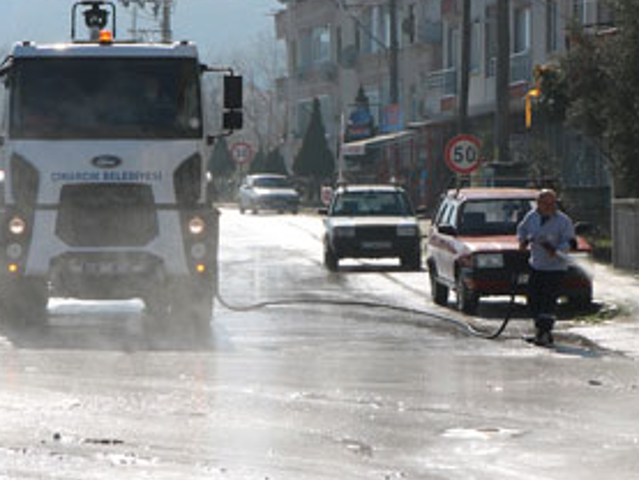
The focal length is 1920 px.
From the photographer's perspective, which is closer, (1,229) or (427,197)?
(1,229)

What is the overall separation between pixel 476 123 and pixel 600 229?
21521 millimetres

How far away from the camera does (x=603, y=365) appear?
16740 mm

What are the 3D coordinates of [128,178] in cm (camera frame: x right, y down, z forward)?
(-194, -62, 1938)

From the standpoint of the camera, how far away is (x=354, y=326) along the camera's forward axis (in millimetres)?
21039

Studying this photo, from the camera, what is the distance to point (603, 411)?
12900mm

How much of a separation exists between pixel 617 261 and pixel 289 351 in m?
15.6

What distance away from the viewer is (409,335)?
65.1 ft

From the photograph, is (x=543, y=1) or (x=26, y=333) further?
(x=543, y=1)

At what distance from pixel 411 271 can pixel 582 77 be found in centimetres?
457

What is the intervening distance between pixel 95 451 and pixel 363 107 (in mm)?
69156

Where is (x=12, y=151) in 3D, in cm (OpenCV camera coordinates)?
(-313, -91, 1940)

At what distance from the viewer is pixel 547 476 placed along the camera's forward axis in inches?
386

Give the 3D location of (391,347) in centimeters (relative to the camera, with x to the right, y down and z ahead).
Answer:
(68, 102, 1830)

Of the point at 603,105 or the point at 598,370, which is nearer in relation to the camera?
the point at 598,370

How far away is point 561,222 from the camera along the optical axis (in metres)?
18.9

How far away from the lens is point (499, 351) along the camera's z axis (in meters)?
18.0

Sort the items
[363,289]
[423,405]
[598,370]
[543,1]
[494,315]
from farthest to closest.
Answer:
[543,1]
[363,289]
[494,315]
[598,370]
[423,405]

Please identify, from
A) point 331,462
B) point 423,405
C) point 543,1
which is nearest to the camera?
point 331,462

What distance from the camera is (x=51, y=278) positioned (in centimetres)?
1949

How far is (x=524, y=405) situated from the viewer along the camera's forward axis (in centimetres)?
1322

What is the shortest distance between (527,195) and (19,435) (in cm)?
1442

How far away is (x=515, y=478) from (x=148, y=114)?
10475 millimetres
